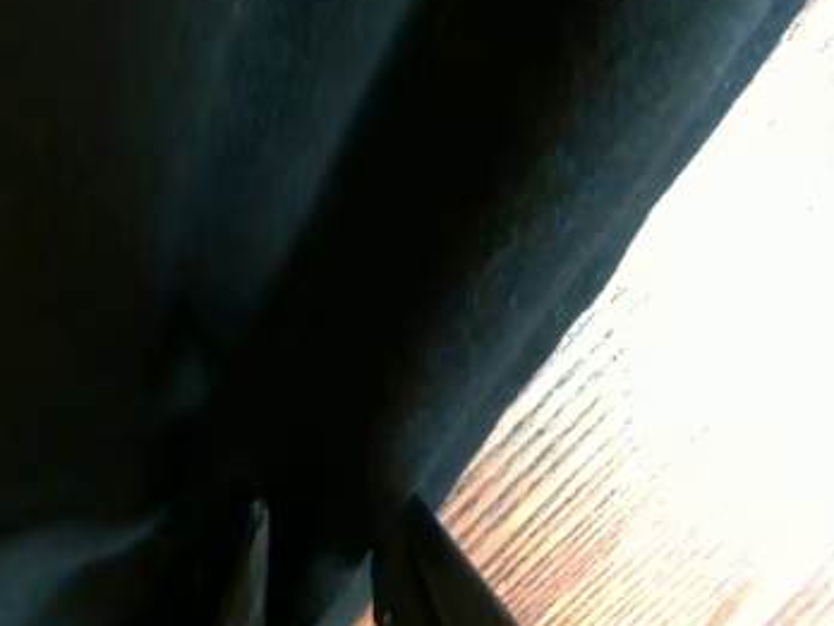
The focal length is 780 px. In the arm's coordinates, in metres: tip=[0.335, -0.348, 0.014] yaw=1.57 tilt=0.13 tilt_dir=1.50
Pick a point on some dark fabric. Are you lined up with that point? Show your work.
Dark fabric: pixel (130, 135)
Spot straight below the gripper: (308, 441)
Offset right in the picture ≈ -0.020 m
Offset up in the picture ≈ 0.044 m
Picture right, in the arm's axes = (cos(yaw), sin(yaw)) = (cos(1.57), sin(1.57)) = (0.001, 1.000)
Picture up, in the arm's axes = (-sin(yaw), cos(yaw)) = (-1.000, 0.001)
Move = offset right × picture right + offset up × picture up = -0.020 × (0.001, 1.000) + 0.044 × (-1.000, 0.001) = (-0.044, -0.020) m
New position = tip + move = (0.335, -0.348) + (-0.044, -0.020) = (0.291, -0.368) m
Length of the move = √((-0.044)² + (-0.020)²) = 0.048 m
Lined up (within 0.02 m)? 0.048 ≥ 0.02, so no
